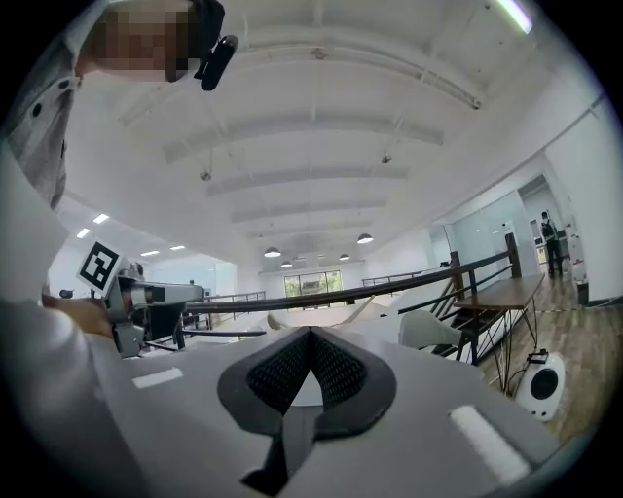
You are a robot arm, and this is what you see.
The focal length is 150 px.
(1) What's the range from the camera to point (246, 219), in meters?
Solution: 4.643 m
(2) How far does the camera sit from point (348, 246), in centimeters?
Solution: 767.6 cm
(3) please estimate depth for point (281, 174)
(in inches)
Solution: 129.1 in
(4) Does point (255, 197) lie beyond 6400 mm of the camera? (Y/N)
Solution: N
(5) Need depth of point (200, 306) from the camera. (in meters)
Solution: 0.955 m
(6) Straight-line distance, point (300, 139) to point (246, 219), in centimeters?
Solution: 317.1 cm
